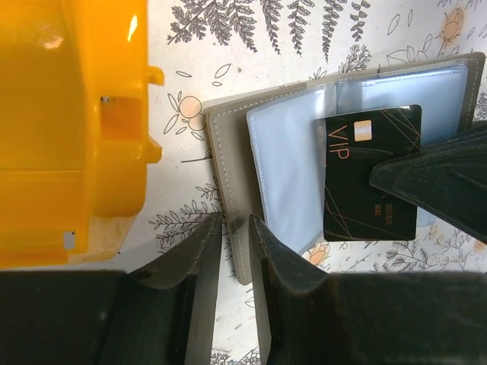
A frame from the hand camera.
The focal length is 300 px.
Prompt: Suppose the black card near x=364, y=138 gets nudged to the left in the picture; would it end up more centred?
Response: yes

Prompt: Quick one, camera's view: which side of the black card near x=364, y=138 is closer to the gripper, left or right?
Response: left

